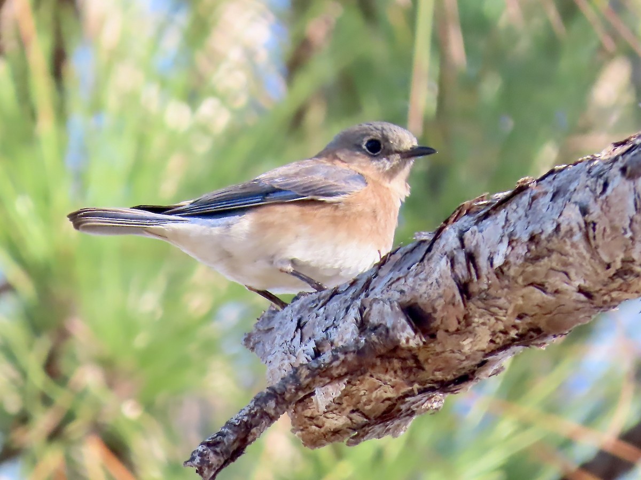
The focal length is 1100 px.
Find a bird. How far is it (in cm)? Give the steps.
Location: (288, 216)
Edges: (77, 229), (434, 152)
Size in the image = sqrt((434 - 77)^2 + (229 - 152)^2) = 365 px
Physical size ≈ 16.0 cm
Depth = focal length * physical size / size in the image = 1100 * 16.0 / 365 = 48.2 cm
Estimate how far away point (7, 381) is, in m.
0.45
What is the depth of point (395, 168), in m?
0.53
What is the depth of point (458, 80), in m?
0.48
